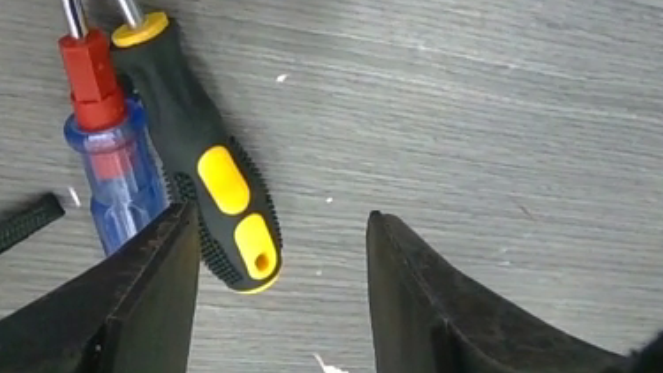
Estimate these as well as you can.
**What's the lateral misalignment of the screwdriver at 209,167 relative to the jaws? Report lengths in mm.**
18 mm to the left

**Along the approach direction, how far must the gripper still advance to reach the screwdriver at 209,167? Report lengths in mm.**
25 mm

